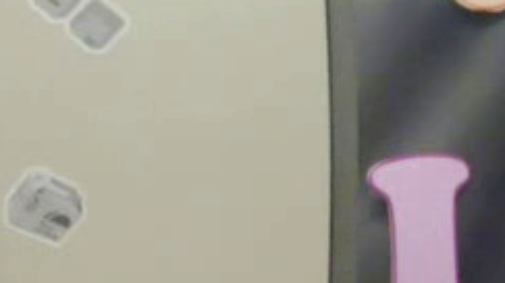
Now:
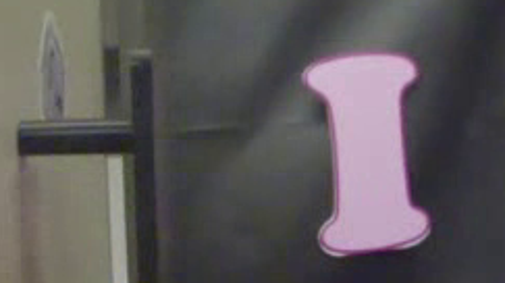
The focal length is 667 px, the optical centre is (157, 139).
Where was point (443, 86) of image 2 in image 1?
[489, 186]
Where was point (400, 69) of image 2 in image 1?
[454, 170]
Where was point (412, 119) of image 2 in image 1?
[463, 217]
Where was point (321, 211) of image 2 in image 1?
out of view
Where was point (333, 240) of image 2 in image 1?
out of view
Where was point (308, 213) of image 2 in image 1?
out of view
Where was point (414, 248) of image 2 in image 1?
out of view
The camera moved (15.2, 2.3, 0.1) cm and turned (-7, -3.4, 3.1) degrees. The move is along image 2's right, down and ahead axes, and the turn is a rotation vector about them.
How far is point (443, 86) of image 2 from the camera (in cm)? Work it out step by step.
In image 1: (489, 186)
Lens distortion: too large to triangulate
Depth ≈ 90.1 cm
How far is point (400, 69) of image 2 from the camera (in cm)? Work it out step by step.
In image 1: (454, 170)
Lens distortion: too large to triangulate
Depth ≈ 90.6 cm
